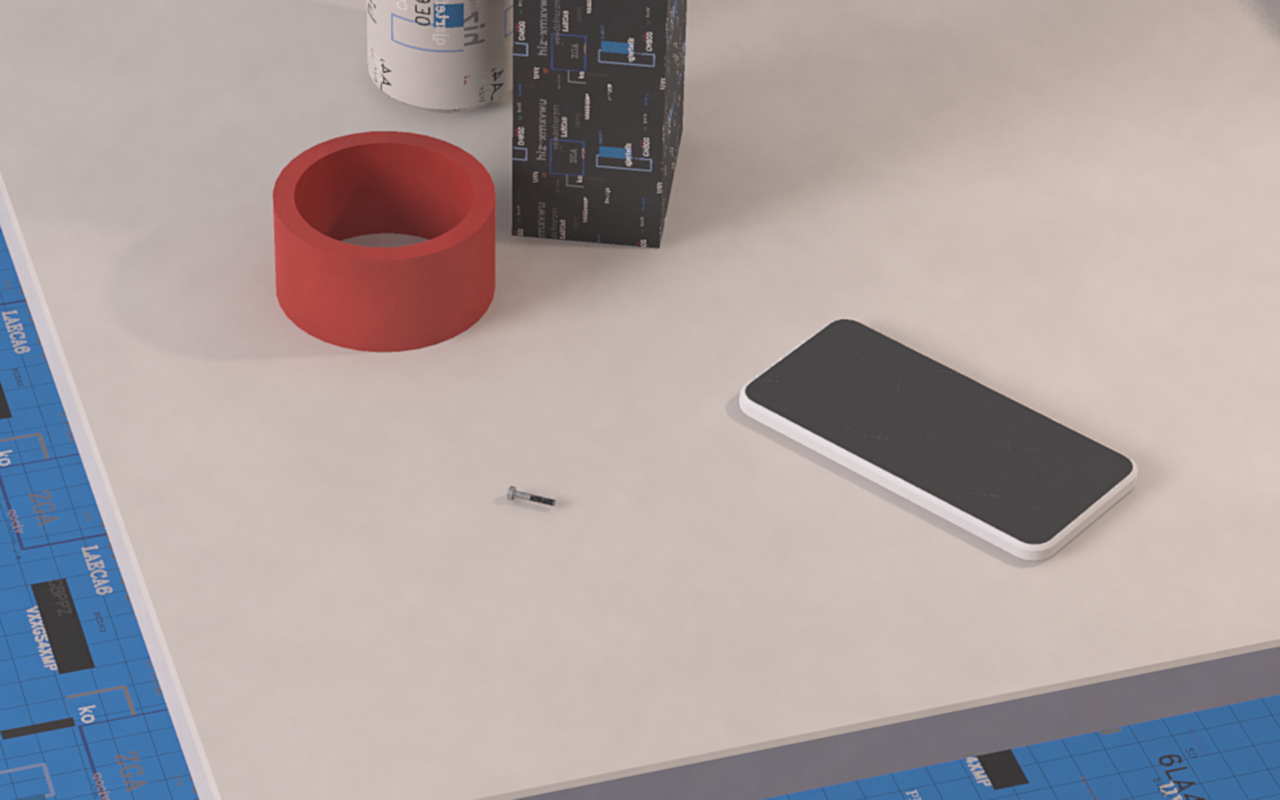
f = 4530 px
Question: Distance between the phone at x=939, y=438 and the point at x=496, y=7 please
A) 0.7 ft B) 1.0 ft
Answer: B) 1.0 ft

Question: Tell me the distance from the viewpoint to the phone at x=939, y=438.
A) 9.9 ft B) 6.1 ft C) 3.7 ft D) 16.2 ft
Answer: B) 6.1 ft

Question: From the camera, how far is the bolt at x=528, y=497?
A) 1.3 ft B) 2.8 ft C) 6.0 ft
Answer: C) 6.0 ft

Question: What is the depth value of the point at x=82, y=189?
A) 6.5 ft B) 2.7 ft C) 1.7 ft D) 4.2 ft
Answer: A) 6.5 ft

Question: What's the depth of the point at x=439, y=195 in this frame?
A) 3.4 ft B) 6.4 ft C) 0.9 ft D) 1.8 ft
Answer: B) 6.4 ft

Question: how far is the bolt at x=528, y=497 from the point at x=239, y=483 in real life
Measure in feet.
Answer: 0.4 ft

